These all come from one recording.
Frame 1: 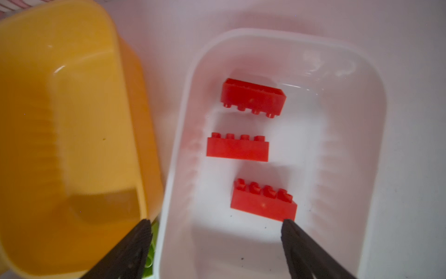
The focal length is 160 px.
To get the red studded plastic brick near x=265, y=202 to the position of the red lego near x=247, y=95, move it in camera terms 1.9 cm to the left, 10.3 cm up and 0.2 cm forward.
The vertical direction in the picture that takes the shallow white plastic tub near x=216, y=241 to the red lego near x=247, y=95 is up.
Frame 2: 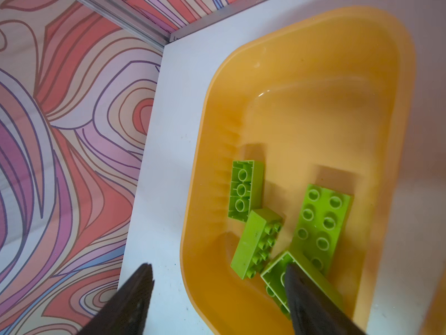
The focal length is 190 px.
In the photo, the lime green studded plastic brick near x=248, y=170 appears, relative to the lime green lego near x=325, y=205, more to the left.
